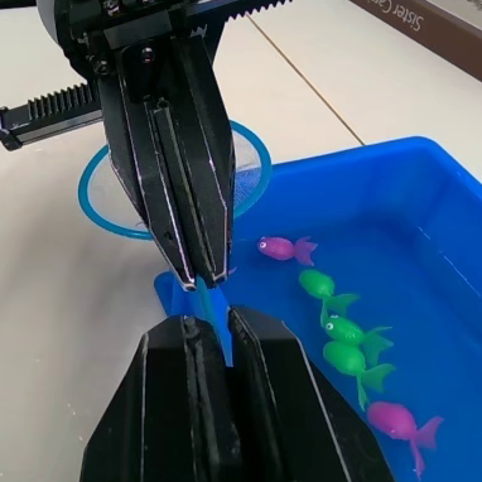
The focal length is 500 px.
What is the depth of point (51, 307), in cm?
29.1
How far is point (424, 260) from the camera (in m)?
0.302
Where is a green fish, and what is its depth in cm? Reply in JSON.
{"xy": [345, 356], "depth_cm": 24.5}
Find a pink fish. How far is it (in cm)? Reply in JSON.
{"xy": [273, 247], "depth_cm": 29.0}
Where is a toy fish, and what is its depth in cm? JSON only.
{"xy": [340, 329], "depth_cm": 25.7}
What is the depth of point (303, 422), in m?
0.063
